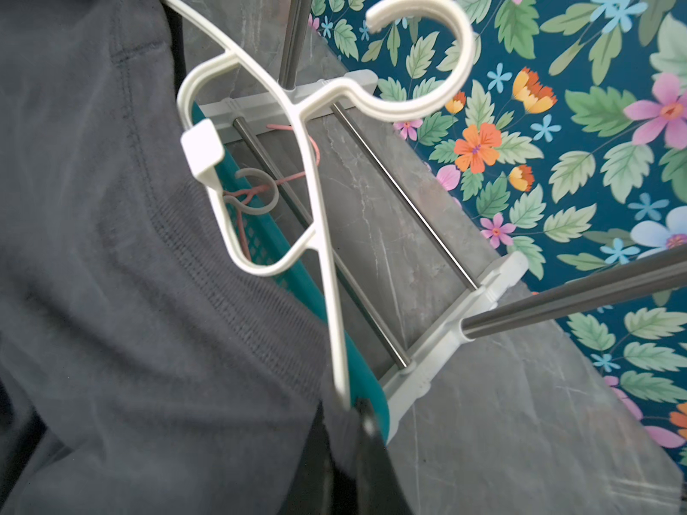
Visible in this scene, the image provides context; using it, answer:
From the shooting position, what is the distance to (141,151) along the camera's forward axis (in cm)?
11.4

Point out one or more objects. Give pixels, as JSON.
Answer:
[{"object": "hanger", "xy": [311, 178]}]

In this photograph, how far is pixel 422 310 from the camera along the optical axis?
0.398 m

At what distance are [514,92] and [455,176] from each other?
140 mm

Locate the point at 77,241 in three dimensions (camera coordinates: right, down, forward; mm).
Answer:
(-109, -6, 115)

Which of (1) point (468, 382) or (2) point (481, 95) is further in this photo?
(2) point (481, 95)

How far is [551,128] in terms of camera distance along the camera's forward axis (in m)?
0.388

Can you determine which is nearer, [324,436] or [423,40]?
[324,436]

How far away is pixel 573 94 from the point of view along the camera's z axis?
0.357 m

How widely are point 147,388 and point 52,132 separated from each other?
125mm

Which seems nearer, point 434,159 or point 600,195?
point 600,195

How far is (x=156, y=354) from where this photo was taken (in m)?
0.107

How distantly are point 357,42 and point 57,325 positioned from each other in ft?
1.963

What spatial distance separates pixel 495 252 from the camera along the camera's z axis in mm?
506

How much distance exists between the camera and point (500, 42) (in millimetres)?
386

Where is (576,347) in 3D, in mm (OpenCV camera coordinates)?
(373, 134, 477)

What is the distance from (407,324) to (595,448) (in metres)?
0.305

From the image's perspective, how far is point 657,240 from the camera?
14.36 inches
